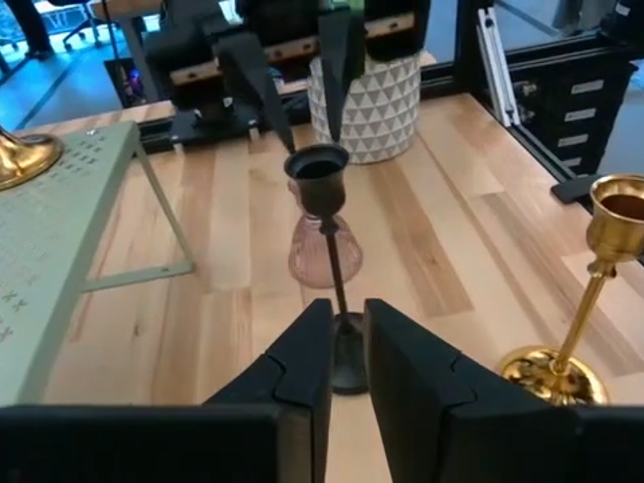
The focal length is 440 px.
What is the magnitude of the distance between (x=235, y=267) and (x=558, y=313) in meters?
0.280

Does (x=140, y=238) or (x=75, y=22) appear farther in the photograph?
(x=75, y=22)

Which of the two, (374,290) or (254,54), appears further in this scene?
(374,290)

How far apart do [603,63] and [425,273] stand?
472 millimetres

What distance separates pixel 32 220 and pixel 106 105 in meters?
3.127

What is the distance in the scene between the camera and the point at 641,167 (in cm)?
175.2

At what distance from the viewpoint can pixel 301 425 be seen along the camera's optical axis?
47 mm

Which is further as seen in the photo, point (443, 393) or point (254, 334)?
point (254, 334)

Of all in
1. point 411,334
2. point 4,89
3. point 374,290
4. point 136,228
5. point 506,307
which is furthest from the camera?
point 4,89

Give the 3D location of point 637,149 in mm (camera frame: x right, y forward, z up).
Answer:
(1320, 1839, 384)

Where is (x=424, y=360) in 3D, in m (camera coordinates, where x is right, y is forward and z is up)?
(0.017, 0.073, -0.020)

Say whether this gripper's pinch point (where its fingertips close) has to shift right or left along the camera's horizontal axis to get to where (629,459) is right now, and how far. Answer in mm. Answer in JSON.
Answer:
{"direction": "right", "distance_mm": 19}

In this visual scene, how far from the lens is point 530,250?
385mm

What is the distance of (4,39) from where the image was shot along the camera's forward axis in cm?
386.8

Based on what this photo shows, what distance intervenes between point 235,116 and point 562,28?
2.387 meters

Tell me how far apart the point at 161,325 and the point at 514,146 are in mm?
429

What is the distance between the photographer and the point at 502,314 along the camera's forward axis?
33.9 centimetres

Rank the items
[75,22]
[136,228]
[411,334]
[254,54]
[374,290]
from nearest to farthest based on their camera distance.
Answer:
1. [411,334]
2. [254,54]
3. [374,290]
4. [136,228]
5. [75,22]

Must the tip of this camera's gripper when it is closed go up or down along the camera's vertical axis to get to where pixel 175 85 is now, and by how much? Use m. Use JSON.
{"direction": "up", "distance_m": 0.125}

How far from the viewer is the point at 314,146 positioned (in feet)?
0.753

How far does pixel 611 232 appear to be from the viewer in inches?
7.21

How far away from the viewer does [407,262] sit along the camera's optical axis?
1.294 ft

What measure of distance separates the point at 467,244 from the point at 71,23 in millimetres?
4882

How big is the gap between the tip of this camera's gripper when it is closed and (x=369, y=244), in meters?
0.314

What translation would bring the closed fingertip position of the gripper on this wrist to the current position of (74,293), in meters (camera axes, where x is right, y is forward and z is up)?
(-0.129, 0.100, -0.005)

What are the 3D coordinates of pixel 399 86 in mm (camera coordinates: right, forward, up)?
(82, 470, 166)

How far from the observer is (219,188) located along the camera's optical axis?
0.533 m
